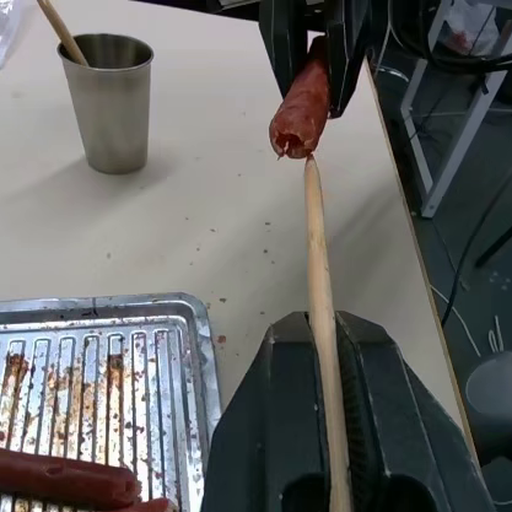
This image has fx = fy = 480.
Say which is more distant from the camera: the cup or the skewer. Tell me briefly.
the cup

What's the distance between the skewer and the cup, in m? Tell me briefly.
Approximately 0.272 m.

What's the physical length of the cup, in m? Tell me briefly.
Maybe 0.097 m.

